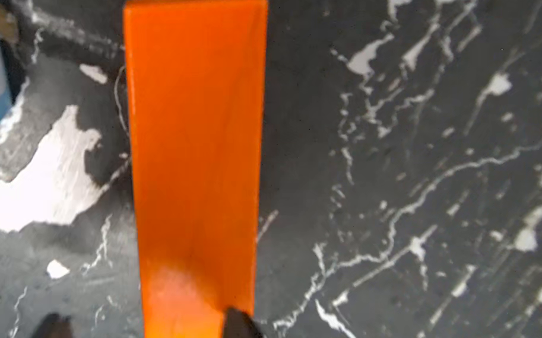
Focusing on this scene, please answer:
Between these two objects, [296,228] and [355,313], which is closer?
[296,228]

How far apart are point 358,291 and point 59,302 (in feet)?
0.294

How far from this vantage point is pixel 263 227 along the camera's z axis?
12.0 centimetres

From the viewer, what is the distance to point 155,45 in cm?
7.4

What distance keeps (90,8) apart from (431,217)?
10.8 cm

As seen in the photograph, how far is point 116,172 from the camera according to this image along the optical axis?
0.324 feet

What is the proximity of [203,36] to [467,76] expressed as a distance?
0.072 meters

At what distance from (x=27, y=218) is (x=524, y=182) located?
0.137 m

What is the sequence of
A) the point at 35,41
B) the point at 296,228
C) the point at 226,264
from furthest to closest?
the point at 296,228
the point at 226,264
the point at 35,41

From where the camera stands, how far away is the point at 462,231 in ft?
0.458

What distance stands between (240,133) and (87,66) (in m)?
0.039

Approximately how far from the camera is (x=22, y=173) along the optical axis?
0.298 feet

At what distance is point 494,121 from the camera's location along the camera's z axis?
0.125 m

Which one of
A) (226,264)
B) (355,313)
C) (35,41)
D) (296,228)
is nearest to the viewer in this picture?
(35,41)

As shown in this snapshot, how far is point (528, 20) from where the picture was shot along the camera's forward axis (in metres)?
0.115

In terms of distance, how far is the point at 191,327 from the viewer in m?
0.104

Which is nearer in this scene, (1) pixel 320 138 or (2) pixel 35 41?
(2) pixel 35 41

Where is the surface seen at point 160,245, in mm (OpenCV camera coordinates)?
(-26, 16, 92)

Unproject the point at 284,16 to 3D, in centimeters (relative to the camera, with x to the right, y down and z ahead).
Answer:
(0.3, -3.3, 9.5)

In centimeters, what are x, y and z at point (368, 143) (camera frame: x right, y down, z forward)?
(2.3, -0.7, 11.7)

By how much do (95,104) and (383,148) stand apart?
76mm

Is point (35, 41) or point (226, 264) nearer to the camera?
point (35, 41)

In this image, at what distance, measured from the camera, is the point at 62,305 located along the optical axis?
0.112 m
